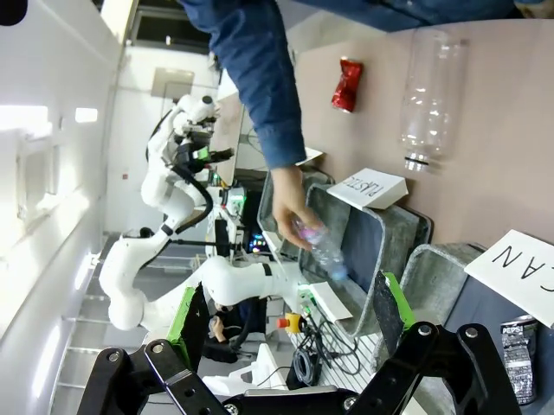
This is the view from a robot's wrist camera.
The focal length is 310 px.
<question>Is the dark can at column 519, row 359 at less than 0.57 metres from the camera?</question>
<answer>yes</answer>
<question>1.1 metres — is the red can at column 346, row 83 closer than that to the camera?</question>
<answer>yes</answer>
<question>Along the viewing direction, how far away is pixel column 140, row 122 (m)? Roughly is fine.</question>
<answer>5.3 metres</answer>
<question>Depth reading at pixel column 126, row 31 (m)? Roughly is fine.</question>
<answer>4.7 metres</answer>
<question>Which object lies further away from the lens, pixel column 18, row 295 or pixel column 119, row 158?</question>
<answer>pixel column 119, row 158</answer>
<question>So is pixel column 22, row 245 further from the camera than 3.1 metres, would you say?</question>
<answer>no</answer>
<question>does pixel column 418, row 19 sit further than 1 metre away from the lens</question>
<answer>no</answer>
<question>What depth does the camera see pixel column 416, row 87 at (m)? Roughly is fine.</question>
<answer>0.5 metres</answer>
